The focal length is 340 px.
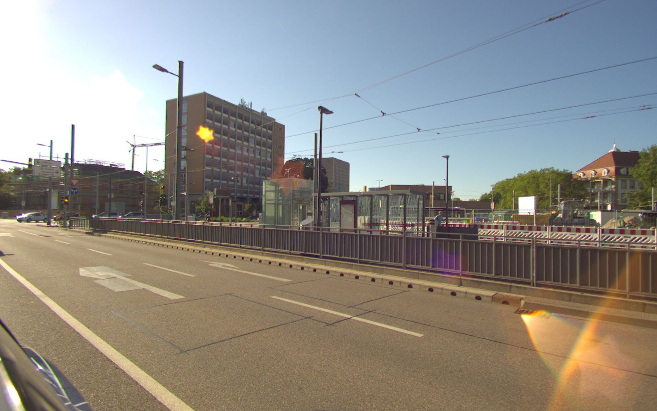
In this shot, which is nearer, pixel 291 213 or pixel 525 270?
pixel 525 270

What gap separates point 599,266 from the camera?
6086 millimetres

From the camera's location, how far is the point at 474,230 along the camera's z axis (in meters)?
21.1

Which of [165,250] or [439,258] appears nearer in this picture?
[439,258]

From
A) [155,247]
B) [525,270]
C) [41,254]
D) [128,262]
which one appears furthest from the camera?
[155,247]

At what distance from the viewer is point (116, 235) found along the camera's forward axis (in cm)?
2271

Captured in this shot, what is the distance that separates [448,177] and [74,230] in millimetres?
30043

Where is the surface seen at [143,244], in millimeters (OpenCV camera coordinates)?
(-9419, 2019, 17926)

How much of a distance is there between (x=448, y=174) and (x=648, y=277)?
1351 centimetres

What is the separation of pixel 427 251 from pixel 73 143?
3412cm

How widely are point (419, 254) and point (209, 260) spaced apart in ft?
25.6

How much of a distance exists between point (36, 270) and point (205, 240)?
635cm

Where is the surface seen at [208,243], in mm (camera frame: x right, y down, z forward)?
(-4950, 1634, 14760)

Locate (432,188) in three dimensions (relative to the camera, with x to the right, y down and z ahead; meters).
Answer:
(22.16, -3.11, 69.39)

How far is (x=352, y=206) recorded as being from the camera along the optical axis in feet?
74.6

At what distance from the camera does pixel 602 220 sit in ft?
150

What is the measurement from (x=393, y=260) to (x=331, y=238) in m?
2.15

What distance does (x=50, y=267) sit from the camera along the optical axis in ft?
31.6

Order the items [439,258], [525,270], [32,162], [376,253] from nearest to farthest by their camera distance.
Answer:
1. [525,270]
2. [439,258]
3. [376,253]
4. [32,162]

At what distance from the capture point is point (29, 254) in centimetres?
1265

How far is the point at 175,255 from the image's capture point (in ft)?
45.9

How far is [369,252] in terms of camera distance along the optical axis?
9.33 metres

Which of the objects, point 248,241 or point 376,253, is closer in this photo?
point 376,253
